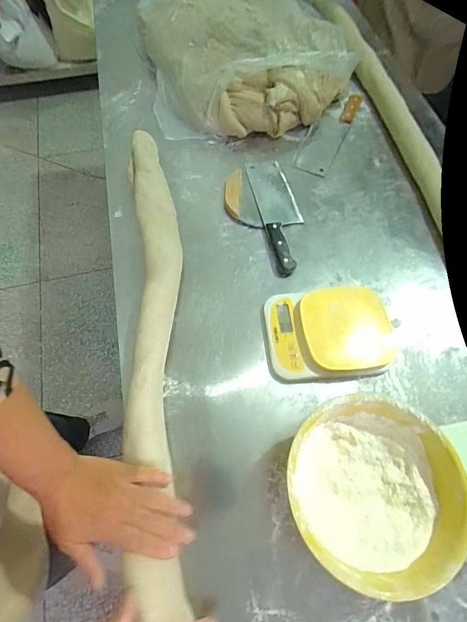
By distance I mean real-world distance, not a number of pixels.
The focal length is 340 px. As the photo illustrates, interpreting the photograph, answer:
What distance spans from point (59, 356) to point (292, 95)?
1.191 meters

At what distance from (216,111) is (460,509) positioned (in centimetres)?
79.3

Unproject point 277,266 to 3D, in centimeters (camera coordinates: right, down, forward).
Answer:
(8.1, -8.1, 62.0)

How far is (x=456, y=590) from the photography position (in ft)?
1.392

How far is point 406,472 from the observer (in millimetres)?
444

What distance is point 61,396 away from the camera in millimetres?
1252

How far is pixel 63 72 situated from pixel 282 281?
75.27 inches

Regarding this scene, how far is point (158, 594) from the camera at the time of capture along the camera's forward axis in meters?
0.387

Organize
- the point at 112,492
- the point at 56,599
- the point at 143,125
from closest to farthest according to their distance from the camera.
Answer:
the point at 112,492
the point at 143,125
the point at 56,599

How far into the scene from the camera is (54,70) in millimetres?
1771

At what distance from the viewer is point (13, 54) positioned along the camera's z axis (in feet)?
5.590

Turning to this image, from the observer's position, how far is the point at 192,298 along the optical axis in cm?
60.0

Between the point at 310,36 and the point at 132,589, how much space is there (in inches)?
39.97

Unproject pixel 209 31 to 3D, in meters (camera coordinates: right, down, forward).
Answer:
(-0.057, -0.664, 0.808)

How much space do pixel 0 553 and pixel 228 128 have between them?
886 mm

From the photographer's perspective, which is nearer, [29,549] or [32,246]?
[29,549]

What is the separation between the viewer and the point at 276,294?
0.601 m

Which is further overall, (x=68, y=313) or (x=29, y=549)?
(x=68, y=313)

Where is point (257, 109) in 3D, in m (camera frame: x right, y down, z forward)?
(0.051, -0.438, 0.741)

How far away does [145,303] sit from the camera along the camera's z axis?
0.531m

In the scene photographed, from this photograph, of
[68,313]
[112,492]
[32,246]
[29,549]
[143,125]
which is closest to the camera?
[112,492]

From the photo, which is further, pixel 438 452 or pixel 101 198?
pixel 101 198

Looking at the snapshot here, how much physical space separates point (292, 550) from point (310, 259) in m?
0.460
